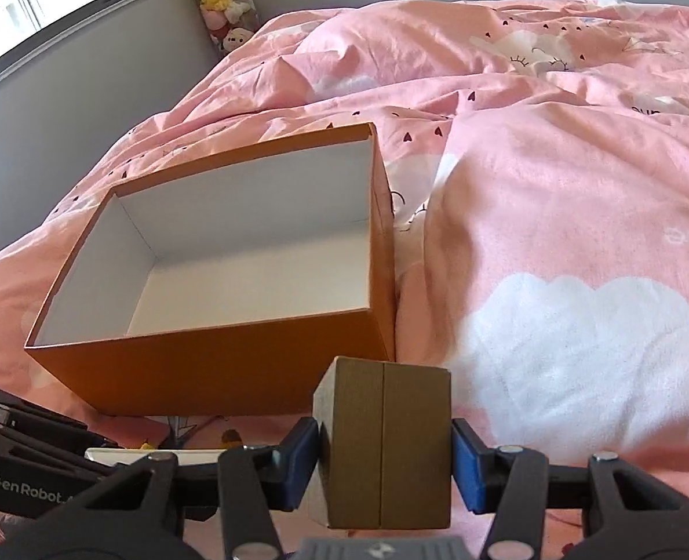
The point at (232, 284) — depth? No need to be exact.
The estimated depth of the point at (232, 284) from the camera is 440 millimeters.

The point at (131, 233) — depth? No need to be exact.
The estimated depth of the point at (131, 233) from the camera is 443 millimeters.

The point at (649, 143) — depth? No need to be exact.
The estimated depth of the point at (649, 143) from the camera is 296 millimeters.

